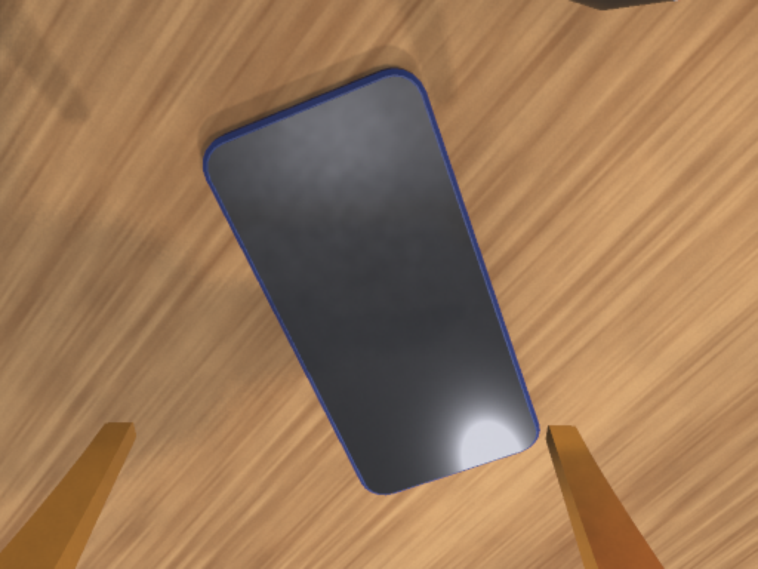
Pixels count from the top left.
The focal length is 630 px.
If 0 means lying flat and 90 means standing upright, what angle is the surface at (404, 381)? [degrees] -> About 0°.
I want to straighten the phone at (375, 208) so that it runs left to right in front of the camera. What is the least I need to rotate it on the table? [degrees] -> About 69°.
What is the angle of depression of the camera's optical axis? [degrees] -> About 66°.
